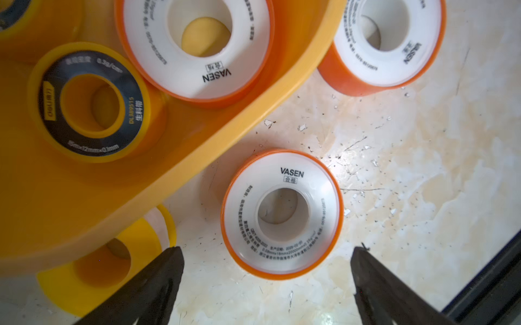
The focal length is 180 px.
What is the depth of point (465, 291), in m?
0.155
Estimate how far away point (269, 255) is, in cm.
10.4
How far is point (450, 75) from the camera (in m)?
0.134
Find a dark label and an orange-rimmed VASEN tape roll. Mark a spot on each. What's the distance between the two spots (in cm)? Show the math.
Dark label: at (82, 62), depth: about 8.5 cm
Orange-rimmed VASEN tape roll: at (283, 203), depth: about 12.6 cm
Offset across the image: about 12.3 cm
Depth offset = 12.6 - 8.5 = 4.1 cm
Total distance = sqrt(offset across the image^2 + depth offset^2) = sqrt(12.3^2 + 4.1^2) = 13.0 cm
